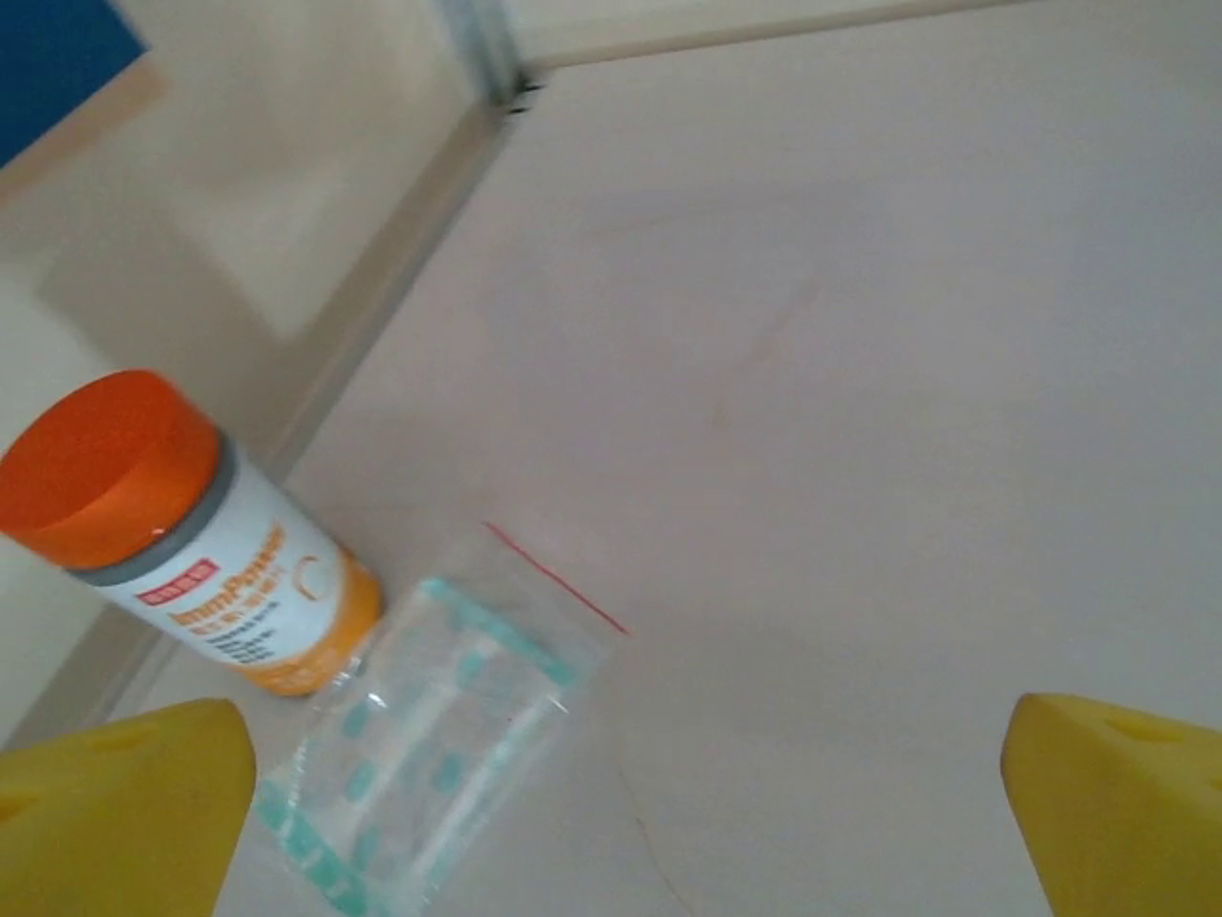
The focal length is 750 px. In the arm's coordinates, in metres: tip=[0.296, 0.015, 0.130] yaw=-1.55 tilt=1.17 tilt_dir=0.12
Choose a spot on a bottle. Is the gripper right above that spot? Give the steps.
Bottle: pixel (125, 488)
Going straight down, the gripper lands at: (740, 908)
Offset right in the image: about -0.123 m
Offset up in the image: about 0.075 m
Image right, in the arm's axes = (cos(yaw), sin(yaw)) = (cos(-1.55), sin(-1.55)) = (0.021, -1.000)
Image up, in the arm's axes = (-sin(yaw), cos(yaw)) = (1.000, 0.021)
Move = offset right * image right + offset up * image up = -0.123 * (0.021, -1.000) + 0.075 * (1.000, 0.021) = (0.072, 0.125) m
New position = tip + move = (0.296, 0.015) + (0.072, 0.125) = (0.368, 0.140) m
Length of the move = sqrt(0.072^2 + 0.125^2) = 0.144 m
Lined up (within 0.02 m)? 0.144 >= 0.02, so no
